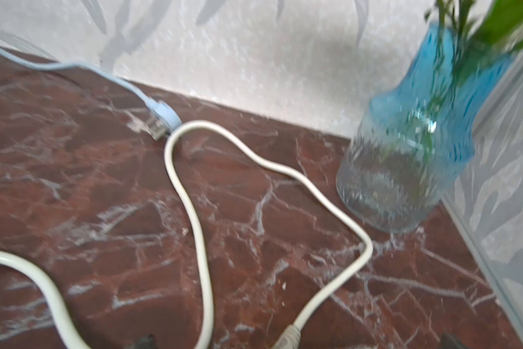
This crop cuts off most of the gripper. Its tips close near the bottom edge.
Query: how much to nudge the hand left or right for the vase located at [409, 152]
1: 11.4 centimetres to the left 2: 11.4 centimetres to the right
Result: 2
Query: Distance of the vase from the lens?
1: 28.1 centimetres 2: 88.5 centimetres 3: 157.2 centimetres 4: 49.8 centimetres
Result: 1
